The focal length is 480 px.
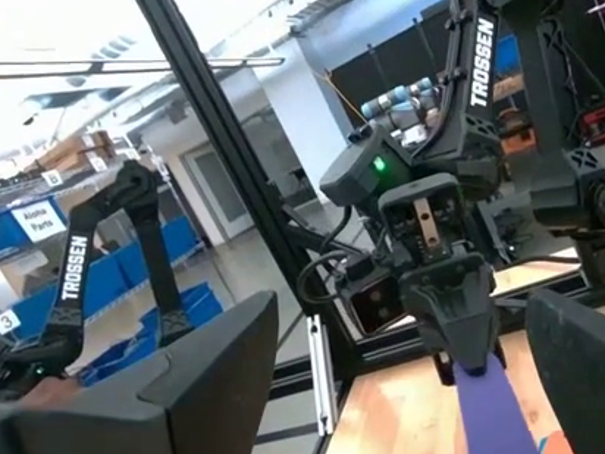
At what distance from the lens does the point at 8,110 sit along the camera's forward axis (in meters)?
3.96

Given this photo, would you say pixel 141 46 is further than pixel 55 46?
Yes

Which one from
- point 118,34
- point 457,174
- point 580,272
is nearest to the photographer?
point 457,174

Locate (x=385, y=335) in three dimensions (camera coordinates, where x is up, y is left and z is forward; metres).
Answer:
(-0.156, -0.121, 0.673)

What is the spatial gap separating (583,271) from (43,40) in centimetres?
406.6

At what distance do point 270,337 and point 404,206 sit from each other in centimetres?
24.4

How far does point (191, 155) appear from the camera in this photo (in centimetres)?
488.2

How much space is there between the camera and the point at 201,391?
0.07 metres

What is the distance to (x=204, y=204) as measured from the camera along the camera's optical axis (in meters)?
4.97

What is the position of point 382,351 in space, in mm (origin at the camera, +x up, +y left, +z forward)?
(-176, -114, 659)

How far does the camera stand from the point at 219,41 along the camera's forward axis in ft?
14.92

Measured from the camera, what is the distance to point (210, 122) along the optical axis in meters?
0.61

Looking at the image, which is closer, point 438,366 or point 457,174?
point 438,366

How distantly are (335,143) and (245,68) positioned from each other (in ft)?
4.19

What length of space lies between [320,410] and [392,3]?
467.2cm

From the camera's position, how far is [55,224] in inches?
122.36

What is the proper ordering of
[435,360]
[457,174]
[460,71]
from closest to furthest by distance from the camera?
[435,360] < [457,174] < [460,71]

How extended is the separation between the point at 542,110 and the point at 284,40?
16.411 ft

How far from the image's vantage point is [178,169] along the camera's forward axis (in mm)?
4904

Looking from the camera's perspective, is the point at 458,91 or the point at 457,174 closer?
the point at 457,174

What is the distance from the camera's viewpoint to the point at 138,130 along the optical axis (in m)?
4.82

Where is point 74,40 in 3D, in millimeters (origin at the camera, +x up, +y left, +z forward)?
(1434, 1739, 3828)

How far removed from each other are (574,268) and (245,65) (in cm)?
504.0
